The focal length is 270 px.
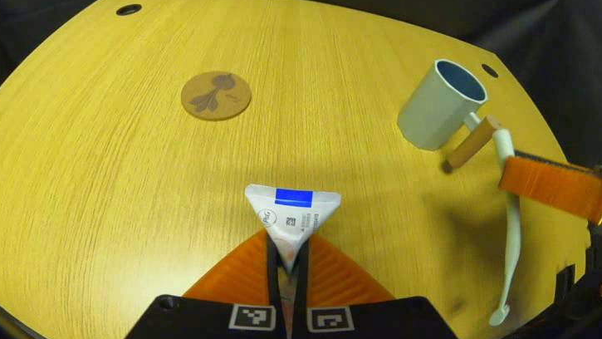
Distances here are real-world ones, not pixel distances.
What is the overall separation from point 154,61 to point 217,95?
0.391 feet

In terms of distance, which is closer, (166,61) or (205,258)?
(205,258)

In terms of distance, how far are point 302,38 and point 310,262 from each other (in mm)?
368

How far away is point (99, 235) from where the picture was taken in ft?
0.54

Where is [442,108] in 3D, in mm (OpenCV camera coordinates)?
(144, -64, 234)

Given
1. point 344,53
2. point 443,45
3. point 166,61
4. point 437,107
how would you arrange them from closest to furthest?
point 437,107 → point 166,61 → point 344,53 → point 443,45

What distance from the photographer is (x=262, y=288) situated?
0.312 ft

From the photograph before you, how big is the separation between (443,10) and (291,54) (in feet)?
1.51

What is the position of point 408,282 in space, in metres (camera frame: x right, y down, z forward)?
(0.094, 0.117, 0.203)

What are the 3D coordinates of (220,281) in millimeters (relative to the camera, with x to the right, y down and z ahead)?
(-32, 53, 97)

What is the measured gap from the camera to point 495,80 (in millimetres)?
459

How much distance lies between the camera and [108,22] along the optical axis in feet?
1.00

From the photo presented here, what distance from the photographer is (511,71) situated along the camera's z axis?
0.52m

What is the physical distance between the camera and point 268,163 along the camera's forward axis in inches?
9.40

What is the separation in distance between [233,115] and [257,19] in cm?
25.0

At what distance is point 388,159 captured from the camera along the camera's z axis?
27.0 centimetres

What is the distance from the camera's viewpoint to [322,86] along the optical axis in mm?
309

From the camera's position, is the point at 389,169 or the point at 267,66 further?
the point at 267,66

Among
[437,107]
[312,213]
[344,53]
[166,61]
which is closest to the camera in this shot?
[312,213]

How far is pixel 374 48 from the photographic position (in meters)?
0.39

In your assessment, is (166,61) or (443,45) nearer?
(166,61)

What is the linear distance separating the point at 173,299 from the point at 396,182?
0.757ft

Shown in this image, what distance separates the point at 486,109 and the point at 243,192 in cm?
42.8
